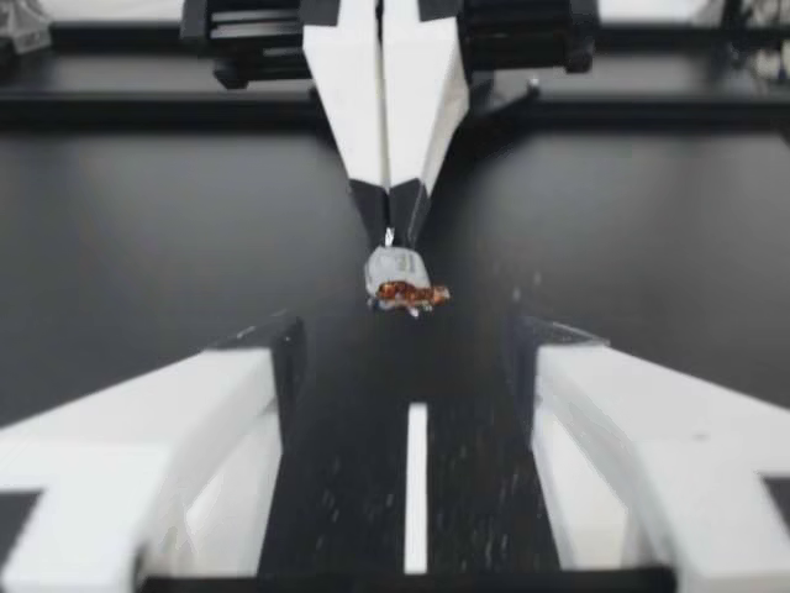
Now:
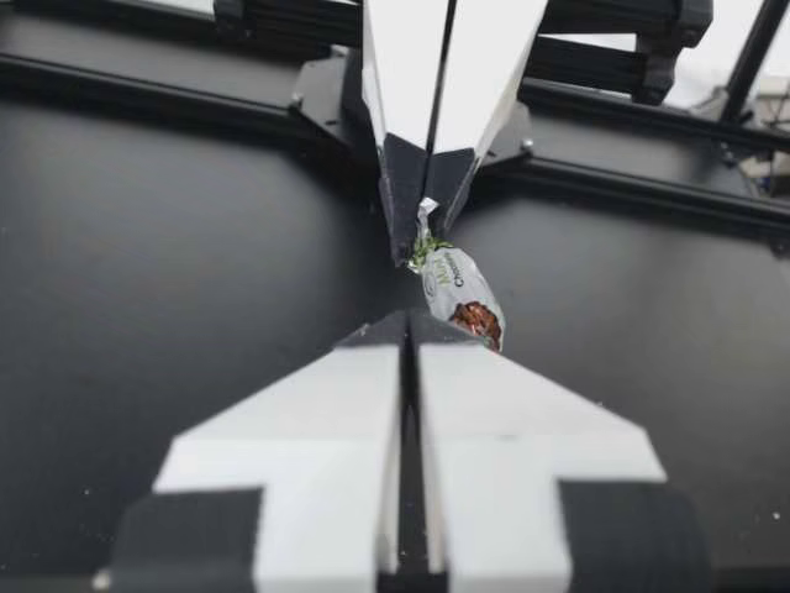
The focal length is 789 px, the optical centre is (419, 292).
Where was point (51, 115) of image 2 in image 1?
[107, 140]
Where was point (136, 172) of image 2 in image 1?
[189, 175]
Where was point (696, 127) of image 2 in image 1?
[700, 36]
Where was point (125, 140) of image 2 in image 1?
[174, 149]
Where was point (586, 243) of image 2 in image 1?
[604, 164]
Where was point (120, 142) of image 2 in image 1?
[170, 152]
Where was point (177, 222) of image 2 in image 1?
[232, 212]
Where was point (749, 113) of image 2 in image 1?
[749, 10]
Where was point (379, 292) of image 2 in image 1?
[419, 239]
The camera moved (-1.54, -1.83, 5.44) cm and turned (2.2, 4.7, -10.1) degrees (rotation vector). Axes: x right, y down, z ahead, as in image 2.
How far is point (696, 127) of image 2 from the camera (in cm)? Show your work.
Match in image 1: (700, 36)
Lens distortion: small
With the camera's turn undone = (700, 36) rotated by (-2.2, -4.7, 10.1) degrees = (663, 121)
Shift in x = 663 - 696 = -33 px
Pixels from centre = 663 - 419 = 244 px
Depth = (focal length * move right - pixels from centre * move ahead) / shift = (789 * (-1.54) - 244 * 5.44) / (-33) = (-1215.06 - 1327.36) / (-33) = -2542.42 / (-33) = 77.0 cm
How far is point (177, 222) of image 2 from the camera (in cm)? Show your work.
Match in image 1: (232, 212)
Lens distortion: small
With the camera's turn undone = (232, 212) rotated by (-2.2, -4.7, 10.1) degrees = (178, 203)
Shift in y = 203 - 222 = -19 px
Pixels from centre = 203 - 292 = -89 px
Depth = (focal length * move down - pixels from centre * move ahead) / shift = (789 * (-1.83) - (-89) * 5.44) / (-19) = (-1443.87 - (-484.16)) / (-19) = -959.71 / (-19) = 50.5 cm
